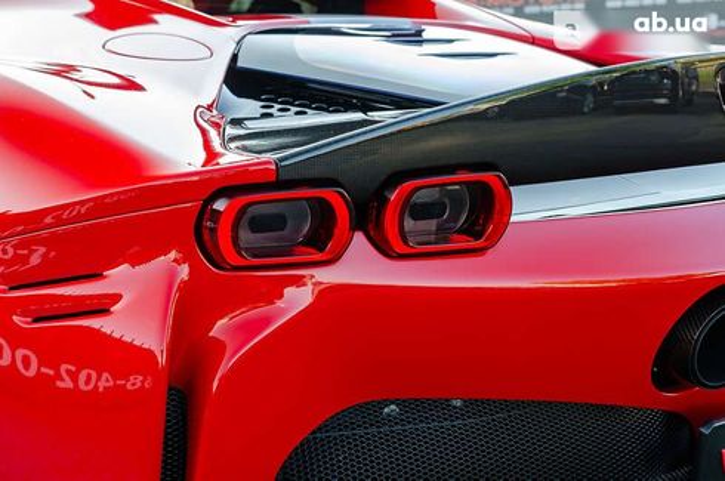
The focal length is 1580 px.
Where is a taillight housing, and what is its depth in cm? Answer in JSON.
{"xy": [277, 228], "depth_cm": 175.6}
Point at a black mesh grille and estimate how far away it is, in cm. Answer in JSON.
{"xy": [494, 441], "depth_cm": 193.1}
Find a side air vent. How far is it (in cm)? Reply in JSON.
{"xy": [175, 437], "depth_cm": 176.1}
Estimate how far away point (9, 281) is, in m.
1.644
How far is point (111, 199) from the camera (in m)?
1.648
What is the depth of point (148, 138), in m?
1.744
